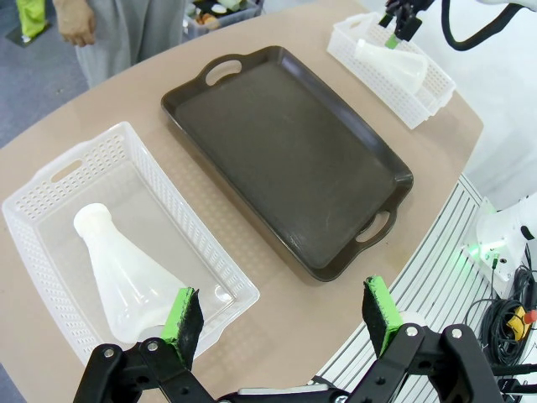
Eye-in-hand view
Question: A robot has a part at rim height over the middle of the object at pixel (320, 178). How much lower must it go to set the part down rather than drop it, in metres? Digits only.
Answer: 0.024

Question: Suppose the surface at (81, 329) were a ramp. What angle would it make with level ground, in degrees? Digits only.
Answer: 88

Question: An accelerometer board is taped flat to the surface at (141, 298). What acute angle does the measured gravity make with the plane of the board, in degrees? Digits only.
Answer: 51

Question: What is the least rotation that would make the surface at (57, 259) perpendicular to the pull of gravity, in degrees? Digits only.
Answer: 3

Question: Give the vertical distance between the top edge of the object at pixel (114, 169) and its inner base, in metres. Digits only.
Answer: 0.076

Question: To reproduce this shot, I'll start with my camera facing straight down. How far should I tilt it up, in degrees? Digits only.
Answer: 26

